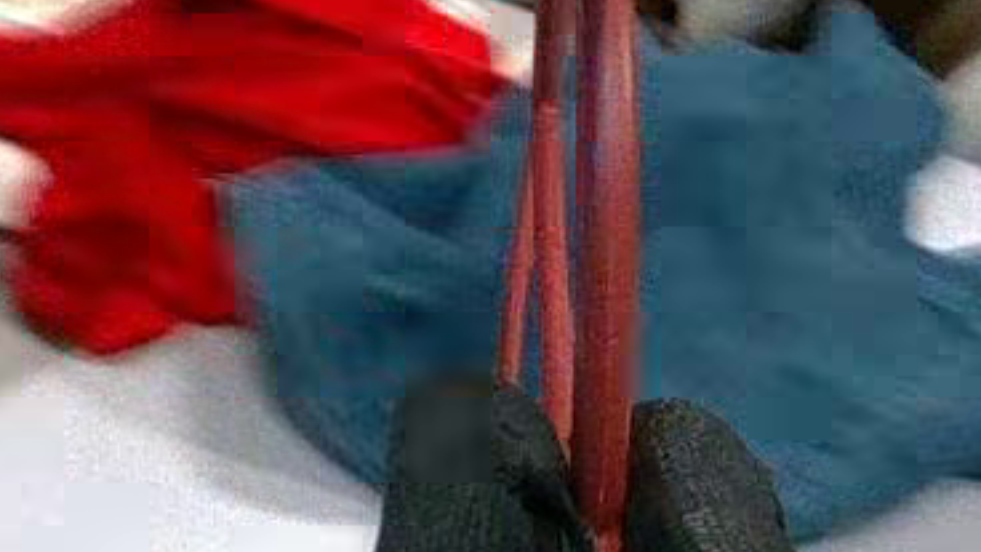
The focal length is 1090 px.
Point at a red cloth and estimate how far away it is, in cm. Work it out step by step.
Location: (273, 41)
Edge pixels: (32, 214), (436, 9)
Span in pixels = √((436 - 32)² + (214 - 9)²) = 453 px
True span ≈ 17.5 cm
Depth = focal length · true span / span in pixels = 1090 · 17.5 / 453 = 42.1 cm
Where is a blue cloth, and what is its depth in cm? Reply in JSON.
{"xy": [883, 366], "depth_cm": 35.0}
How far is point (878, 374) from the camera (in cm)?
34.5
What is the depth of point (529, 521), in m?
0.069
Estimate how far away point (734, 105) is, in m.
0.399
